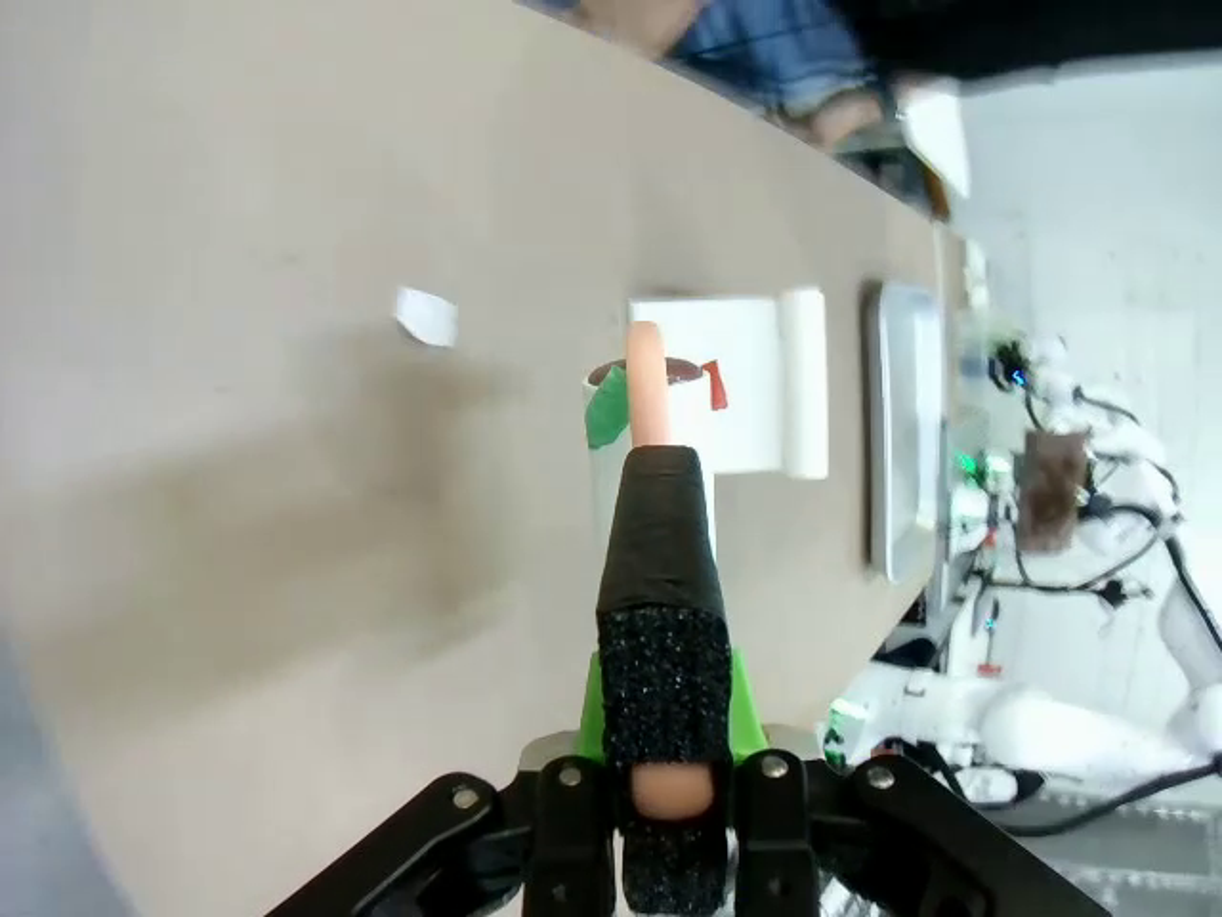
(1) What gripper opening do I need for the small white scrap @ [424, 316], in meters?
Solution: Maybe 0.021 m.
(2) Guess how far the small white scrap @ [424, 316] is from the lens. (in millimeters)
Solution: It's roughly 285 mm from the lens.
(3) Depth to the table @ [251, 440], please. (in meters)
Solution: 0.227 m.
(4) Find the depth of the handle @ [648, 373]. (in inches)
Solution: Roughly 7.5 in.
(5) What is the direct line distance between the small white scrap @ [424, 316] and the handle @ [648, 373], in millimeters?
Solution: About 135 mm apart.
